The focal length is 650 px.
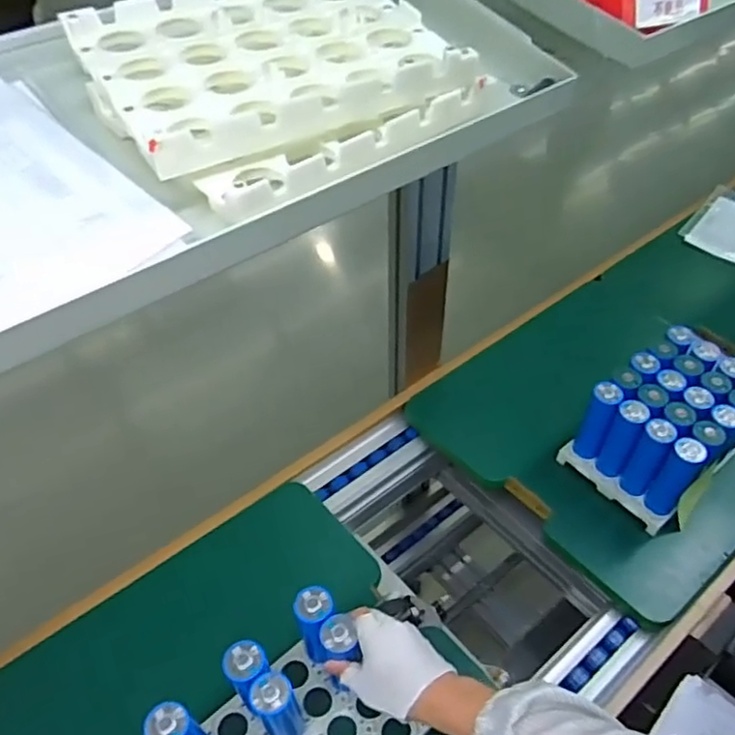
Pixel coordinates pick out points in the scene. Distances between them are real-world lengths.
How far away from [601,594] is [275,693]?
47.3cm

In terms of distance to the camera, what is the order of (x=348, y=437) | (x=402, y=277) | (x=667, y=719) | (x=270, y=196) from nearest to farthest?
(x=270, y=196) → (x=667, y=719) → (x=402, y=277) → (x=348, y=437)

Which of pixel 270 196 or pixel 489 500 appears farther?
pixel 489 500

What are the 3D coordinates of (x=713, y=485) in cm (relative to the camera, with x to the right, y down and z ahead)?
(50.8, 17.5, 90.2)

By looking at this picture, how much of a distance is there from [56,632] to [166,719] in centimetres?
32.1

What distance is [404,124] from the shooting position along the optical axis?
466mm

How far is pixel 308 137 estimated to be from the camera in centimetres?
45.3

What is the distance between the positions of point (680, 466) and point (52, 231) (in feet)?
2.38

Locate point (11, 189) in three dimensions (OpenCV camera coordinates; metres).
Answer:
(-0.226, -0.109, 0.447)

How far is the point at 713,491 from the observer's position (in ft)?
2.93

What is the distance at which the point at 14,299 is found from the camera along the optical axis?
0.38 m

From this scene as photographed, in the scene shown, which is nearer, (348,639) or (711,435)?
(348,639)

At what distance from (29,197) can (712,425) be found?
0.78 metres

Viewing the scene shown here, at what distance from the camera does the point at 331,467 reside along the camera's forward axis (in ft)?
3.24

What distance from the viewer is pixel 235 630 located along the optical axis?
2.763ft

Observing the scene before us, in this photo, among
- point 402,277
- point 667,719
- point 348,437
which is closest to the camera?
point 667,719

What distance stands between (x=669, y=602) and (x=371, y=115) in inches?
27.70

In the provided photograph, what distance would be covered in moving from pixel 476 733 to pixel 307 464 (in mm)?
559

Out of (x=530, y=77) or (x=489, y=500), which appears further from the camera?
(x=489, y=500)

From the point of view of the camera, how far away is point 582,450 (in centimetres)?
92.9

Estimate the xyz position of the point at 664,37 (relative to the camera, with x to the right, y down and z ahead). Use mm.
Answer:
(265, -287, 596)

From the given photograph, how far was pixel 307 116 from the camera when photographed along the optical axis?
440mm

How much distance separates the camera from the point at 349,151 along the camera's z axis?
44.7cm
